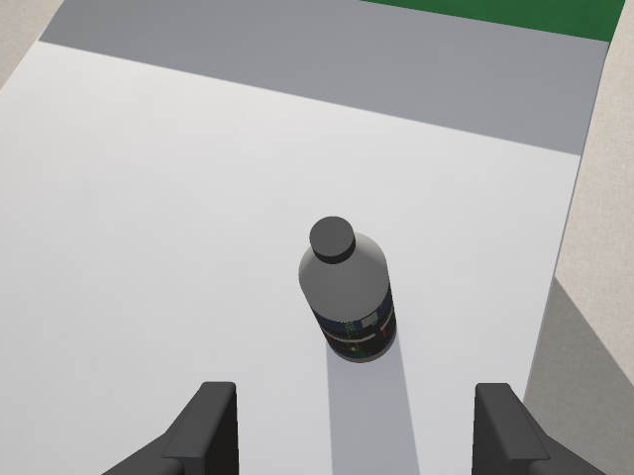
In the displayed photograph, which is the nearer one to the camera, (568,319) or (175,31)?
(175,31)

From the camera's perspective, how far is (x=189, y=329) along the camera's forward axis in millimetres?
622

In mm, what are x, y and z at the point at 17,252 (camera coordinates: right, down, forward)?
(-318, 16, 695)

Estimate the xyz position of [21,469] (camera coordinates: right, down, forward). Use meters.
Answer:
(-0.266, 0.209, 0.587)

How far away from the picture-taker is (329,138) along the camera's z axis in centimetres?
69.7

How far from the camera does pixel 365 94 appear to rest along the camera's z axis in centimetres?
71.6

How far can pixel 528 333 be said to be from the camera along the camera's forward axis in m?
0.56

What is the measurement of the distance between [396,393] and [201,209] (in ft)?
0.93

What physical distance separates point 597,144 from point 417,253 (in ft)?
3.77

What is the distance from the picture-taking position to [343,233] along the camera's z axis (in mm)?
424

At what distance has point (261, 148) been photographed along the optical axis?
0.70 meters

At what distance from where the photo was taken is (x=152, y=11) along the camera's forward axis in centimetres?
83.1

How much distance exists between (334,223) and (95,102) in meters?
0.47

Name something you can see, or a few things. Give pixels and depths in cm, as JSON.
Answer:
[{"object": "bottle", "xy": [349, 290], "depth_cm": 44.9}]

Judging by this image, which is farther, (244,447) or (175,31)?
(175,31)

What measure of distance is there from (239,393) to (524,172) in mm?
355

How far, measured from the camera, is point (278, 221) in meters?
0.66

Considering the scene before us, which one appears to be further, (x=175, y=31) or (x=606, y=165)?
(x=606, y=165)
